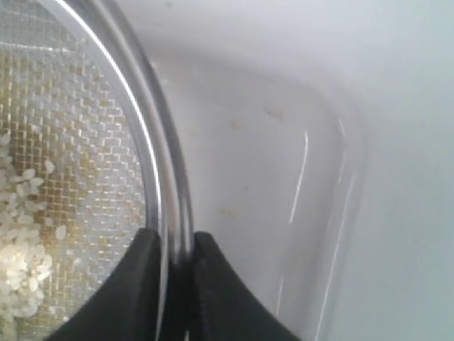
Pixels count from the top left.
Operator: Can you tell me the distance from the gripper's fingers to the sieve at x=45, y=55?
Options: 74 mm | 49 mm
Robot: 74 mm
